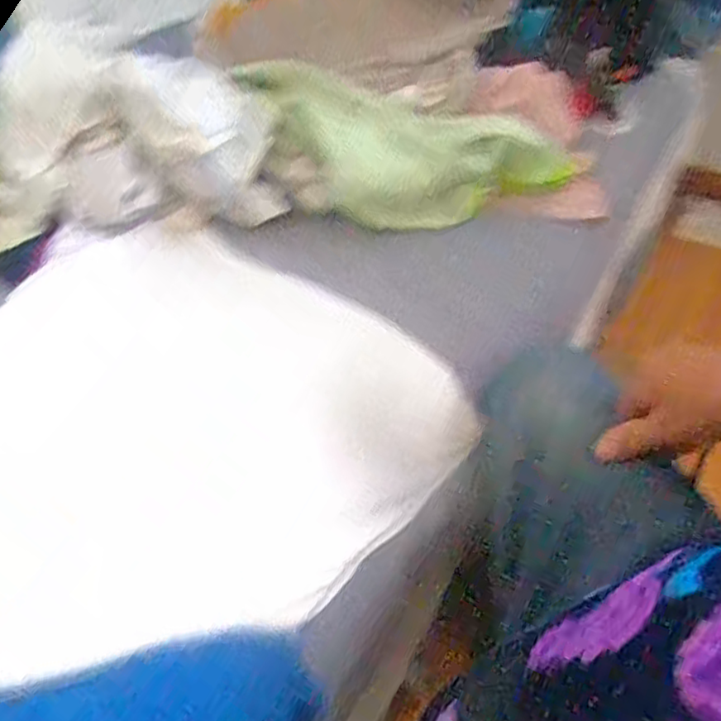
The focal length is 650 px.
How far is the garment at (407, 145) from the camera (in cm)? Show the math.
Endpoints: (233, 80), (585, 170)
Actual span ≈ 38.9 cm
Span in pixels = √((585 − 233)² + (170 − 80)²) = 363 px
Distance = focal length × actual span ÷ span in pixels = 650 × 38.9 ÷ 363 = 69.7 cm
